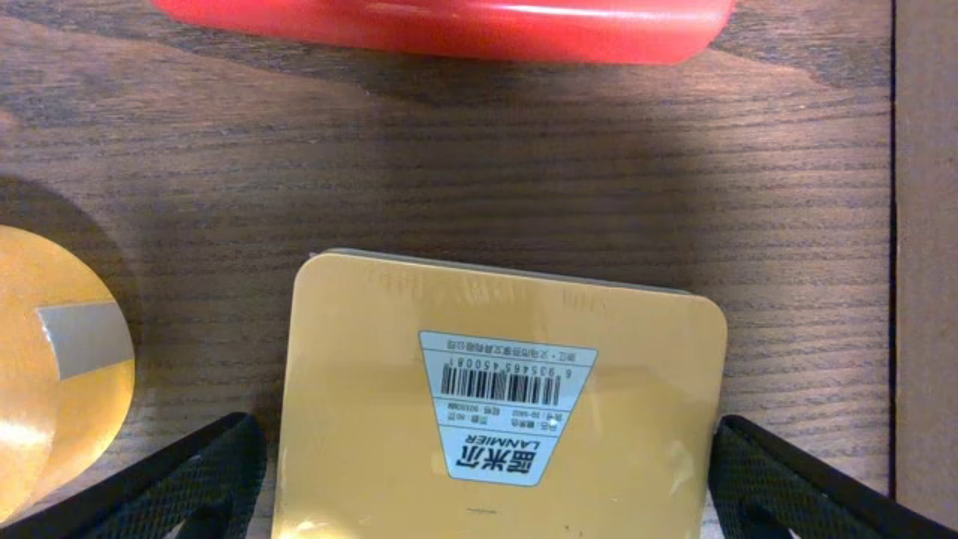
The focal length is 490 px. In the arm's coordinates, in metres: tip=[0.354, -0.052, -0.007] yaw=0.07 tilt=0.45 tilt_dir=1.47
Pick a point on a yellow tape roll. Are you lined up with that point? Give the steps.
Yellow tape roll: pixel (65, 394)
Where the gripper would land: (477, 441)
Error right in the image ~ -0.069 m
Error up in the image ~ 0.013 m
Image right, in the arm's axes = (cos(yaw), sin(yaw)) = (cos(0.07), sin(0.07)) = (0.998, 0.070)
Image up, in the arm's axes = (-sin(yaw), cos(yaw)) = (-0.070, 0.998)
Move = error right * image right + error up * image up = -0.069 * (0.998, 0.070) + 0.013 * (-0.070, 0.998) = (-0.070, 0.008) m
New position = tip + move = (0.354, -0.052) + (-0.070, 0.008) = (0.284, -0.044) m
Length of the move = sqrt((-0.070)**2 + 0.008**2) = 0.070 m
Lined up (within 0.02 m)? 0.070 >= 0.02, so no
